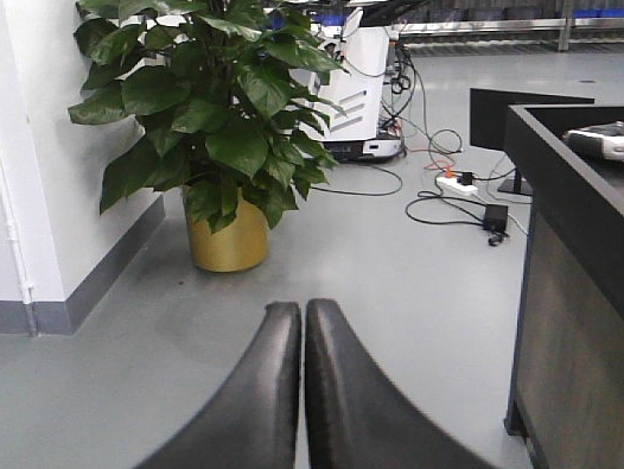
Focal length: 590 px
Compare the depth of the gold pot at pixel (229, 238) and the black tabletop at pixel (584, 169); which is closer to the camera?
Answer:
The black tabletop.
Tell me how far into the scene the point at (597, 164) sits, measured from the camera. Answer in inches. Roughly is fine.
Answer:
40 inches.
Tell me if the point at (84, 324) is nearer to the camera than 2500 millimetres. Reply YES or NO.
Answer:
YES.
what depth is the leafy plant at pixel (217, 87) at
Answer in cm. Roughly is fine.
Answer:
180 centimetres.
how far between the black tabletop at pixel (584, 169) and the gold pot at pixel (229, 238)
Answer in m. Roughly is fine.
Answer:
1.35 metres.
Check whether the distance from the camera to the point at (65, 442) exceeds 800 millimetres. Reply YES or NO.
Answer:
YES.
